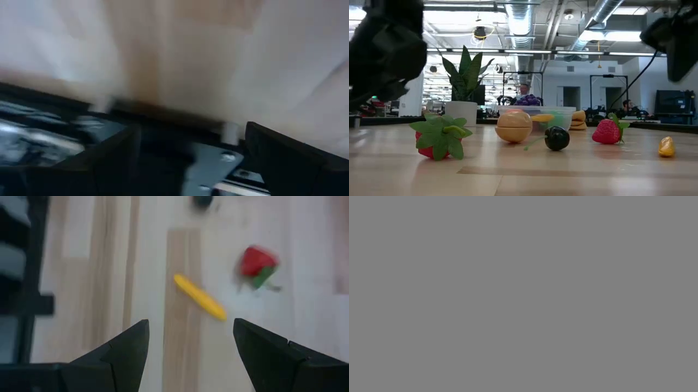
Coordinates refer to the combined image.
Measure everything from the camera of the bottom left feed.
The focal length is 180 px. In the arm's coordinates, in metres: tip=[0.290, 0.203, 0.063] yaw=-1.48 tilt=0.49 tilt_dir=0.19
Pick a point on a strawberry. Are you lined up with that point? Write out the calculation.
Strawberry: at (257, 263)
Where the gripper would land: (189, 322)
Offset right in the image ≈ 0.062 m
Offset up in the image ≈ 0.055 m
Image right, in the arm's axes = (cos(yaw), sin(yaw)) = (cos(-1.48), sin(-1.48)) = (0.091, -0.996)
Image up, in the arm's axes = (-sin(yaw), cos(yaw)) = (0.996, 0.091)
Move = offset right × image right + offset up × image up = 0.062 × (0.091, -0.996) + 0.055 × (0.996, 0.091) = (0.060, -0.057) m
Goal = tip + move = (0.290, 0.203) + (0.060, -0.057) = (0.350, 0.146) m
Distance to move = √(0.060² + (-0.057)²) = 0.083 m
Lined up (within 0.02 m)? 0.083 ≥ 0.02, so no
